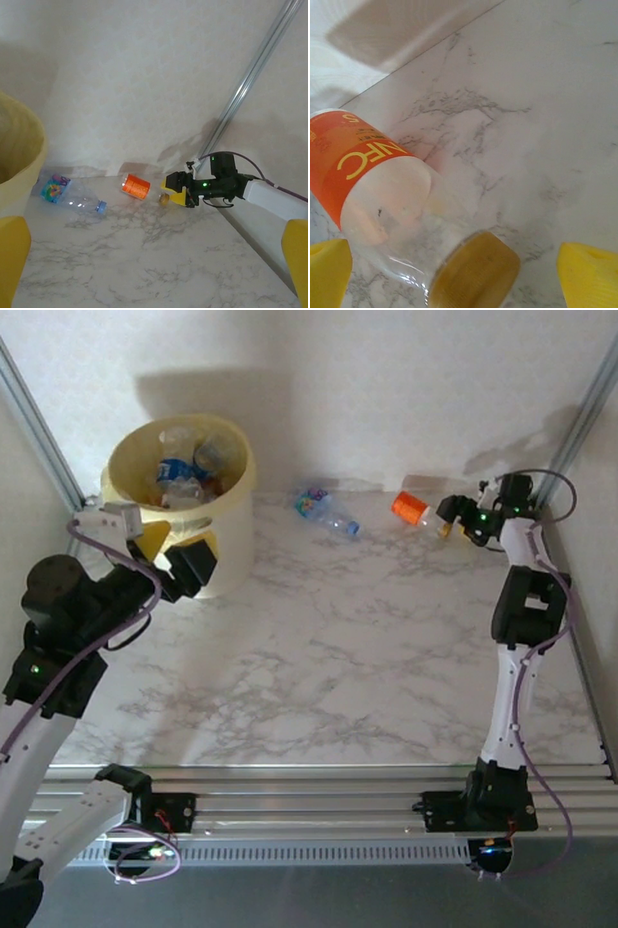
- depth from camera for the brownish cap at (475, 273)
Tell me briefly.
- Roughly 90 mm.
- Tell me how far into the scene the spot at (608, 131) sits, measured from the camera. Tell me briefly.
- 107 mm, roughly.
- Checking: how far is the spot at (447, 179) from my camera right now? Answer in a sentence.
- It's 156 mm away.
- what's the real distance the spot at (333, 94) to the brownish cap at (475, 273)
Answer in a sentence.
- It's about 216 mm.
- Guess how far the spot at (555, 49) is from the lens. Tell me briefly.
- Looks like 126 mm.
- Is the distance from the camera to the spot at (441, 60) greater than the distance to the spot at (557, 167)?
- Yep
- Which is farther from the spot the photo was taken from, the spot at (438, 119) or the spot at (333, 94)? Answer in a sentence.
- It's the spot at (333, 94).
